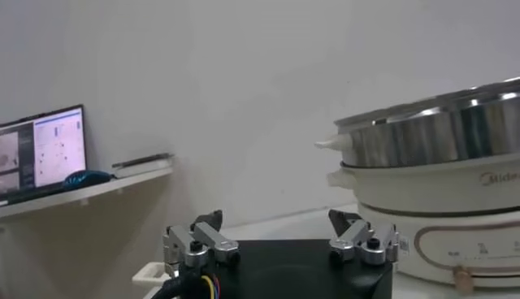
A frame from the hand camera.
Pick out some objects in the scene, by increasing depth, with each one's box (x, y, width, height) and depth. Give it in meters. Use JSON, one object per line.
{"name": "white electric cooker", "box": [316, 78, 204, 209], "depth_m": 0.293}
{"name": "white wall shelf", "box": [0, 167, 172, 52], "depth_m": 0.484}
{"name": "blue computer mouse", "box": [63, 170, 49, 20], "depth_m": 0.573}
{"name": "white book", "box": [115, 158, 56, 21], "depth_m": 0.756}
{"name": "laptop", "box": [0, 105, 87, 101], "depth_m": 0.868}

